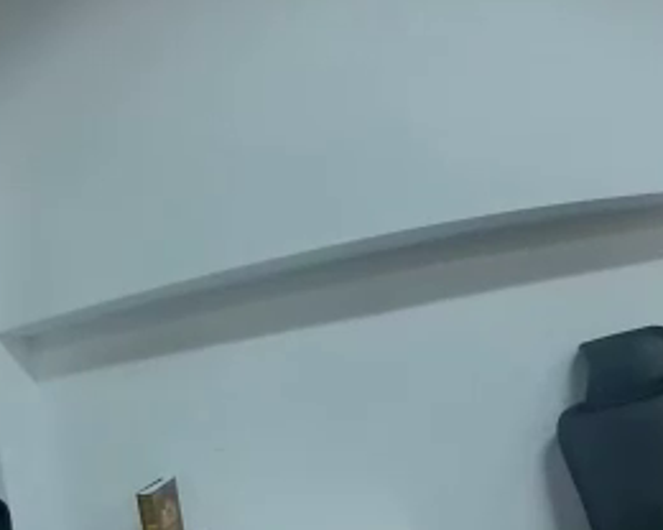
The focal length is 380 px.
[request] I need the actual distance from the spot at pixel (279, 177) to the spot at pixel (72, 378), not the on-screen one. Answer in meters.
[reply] 0.810 m
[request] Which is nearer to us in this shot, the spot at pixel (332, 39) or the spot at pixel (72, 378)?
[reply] The spot at pixel (72, 378)
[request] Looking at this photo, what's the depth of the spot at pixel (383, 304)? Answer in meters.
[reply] 1.011 m
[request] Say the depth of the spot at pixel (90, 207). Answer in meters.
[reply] 0.893 m
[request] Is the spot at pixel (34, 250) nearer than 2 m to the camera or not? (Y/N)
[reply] Y
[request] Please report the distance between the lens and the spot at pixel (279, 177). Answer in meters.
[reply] 0.927 m
